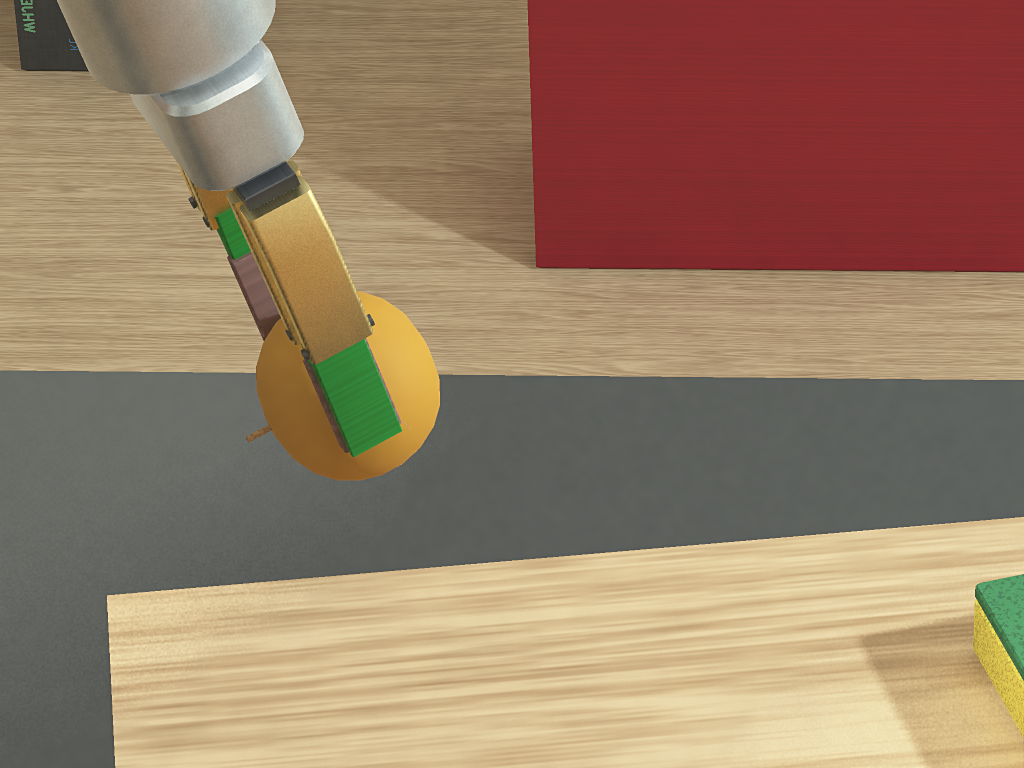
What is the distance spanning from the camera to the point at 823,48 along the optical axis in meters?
3.391

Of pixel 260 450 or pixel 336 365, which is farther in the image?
pixel 260 450

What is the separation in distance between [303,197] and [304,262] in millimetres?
24

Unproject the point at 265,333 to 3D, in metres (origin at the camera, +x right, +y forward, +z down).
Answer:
(-0.093, 1.778, -0.019)

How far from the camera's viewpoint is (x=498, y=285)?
3.509 meters

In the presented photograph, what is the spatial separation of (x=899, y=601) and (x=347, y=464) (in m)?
0.259

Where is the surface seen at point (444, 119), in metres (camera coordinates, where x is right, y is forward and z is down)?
(-0.053, 3.692, -0.208)

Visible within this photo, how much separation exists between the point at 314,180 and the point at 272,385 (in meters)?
1.897

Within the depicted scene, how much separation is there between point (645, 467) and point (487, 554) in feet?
0.281

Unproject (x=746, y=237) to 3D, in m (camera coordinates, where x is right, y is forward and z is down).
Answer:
(0.174, 3.493, -0.109)

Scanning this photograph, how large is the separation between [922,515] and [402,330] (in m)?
0.282

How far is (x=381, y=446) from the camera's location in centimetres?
173.7

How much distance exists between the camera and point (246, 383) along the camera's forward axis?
2.003 metres

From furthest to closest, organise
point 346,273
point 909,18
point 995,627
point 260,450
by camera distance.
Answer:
point 909,18
point 260,450
point 995,627
point 346,273

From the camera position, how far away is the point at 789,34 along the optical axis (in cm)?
338.5

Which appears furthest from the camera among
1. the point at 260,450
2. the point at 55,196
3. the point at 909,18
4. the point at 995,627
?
the point at 55,196

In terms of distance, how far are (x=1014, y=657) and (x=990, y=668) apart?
0.034 metres

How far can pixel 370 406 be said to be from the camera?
1710mm

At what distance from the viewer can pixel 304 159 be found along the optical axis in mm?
3653

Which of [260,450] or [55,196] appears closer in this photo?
[260,450]

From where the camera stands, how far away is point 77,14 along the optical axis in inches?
63.60

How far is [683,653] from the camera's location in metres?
1.851
